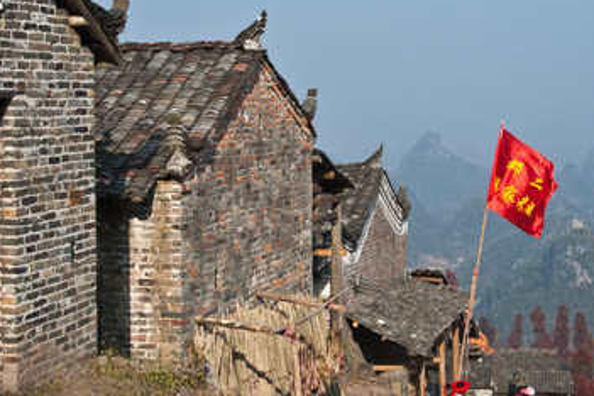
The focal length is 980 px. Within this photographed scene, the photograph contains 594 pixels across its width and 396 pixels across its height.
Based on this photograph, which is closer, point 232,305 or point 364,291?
point 232,305

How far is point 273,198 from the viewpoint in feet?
49.6

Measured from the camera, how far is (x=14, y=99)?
32.7 feet

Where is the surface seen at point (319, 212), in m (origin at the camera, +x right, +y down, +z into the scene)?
(0.42, 0.27, 18.38)

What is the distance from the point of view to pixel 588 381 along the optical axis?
64.6m

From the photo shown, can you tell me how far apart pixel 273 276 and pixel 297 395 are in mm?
3736

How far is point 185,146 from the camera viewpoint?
1197 cm

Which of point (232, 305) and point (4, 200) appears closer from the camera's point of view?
point (4, 200)

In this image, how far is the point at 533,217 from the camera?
17.3 meters

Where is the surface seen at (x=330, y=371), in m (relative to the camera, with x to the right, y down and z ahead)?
(0.50, 2.54, 14.46)

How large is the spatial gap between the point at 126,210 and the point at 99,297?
46.5 inches

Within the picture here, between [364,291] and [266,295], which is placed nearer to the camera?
[266,295]

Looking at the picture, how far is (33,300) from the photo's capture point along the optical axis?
10231 millimetres

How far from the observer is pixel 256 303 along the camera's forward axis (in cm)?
1454

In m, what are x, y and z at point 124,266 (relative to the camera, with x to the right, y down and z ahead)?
(-2.15, 0.85, 12.37)

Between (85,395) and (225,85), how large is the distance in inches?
202

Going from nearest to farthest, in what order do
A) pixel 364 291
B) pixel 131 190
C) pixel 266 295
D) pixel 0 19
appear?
pixel 0 19 < pixel 131 190 < pixel 266 295 < pixel 364 291

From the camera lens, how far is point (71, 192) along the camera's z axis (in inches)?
428

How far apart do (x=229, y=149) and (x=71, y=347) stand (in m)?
3.75

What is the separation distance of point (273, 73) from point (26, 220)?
18.7ft

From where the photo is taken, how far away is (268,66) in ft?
48.0

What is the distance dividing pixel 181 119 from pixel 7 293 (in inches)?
147

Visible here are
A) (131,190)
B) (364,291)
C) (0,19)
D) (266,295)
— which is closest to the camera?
(0,19)
